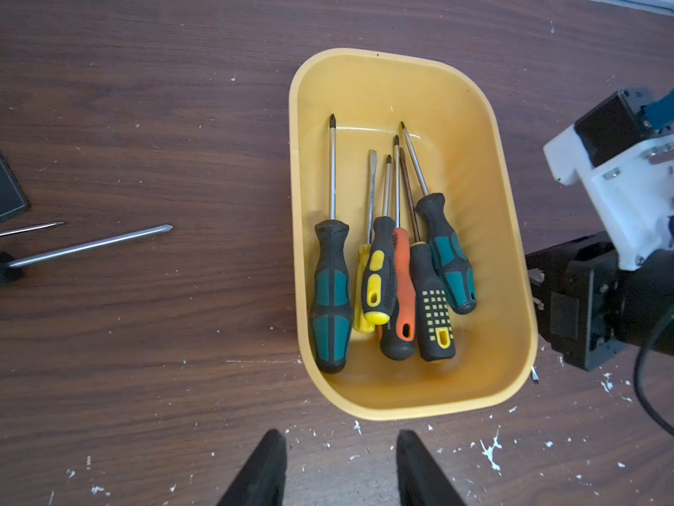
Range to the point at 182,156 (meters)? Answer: About 0.246 meters.
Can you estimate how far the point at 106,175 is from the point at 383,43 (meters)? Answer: ~0.302 meters
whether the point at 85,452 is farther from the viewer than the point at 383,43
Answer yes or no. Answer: no
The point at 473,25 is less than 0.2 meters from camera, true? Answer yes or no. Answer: no
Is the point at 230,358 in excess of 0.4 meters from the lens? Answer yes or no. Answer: no
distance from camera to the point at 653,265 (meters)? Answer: 0.158 meters.
